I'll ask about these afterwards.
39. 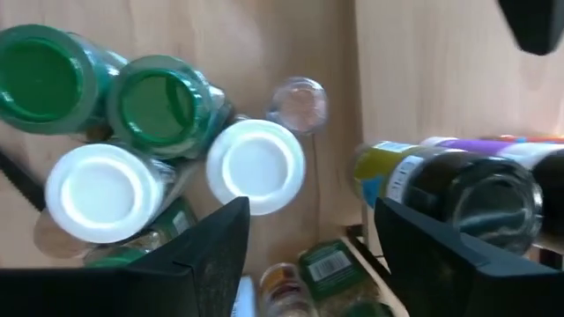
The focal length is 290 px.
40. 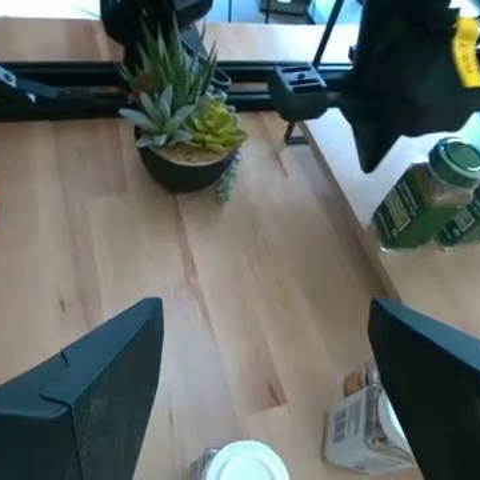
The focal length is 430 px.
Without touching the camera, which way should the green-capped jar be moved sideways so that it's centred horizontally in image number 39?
Right

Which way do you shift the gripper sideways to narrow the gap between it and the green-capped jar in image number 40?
Right

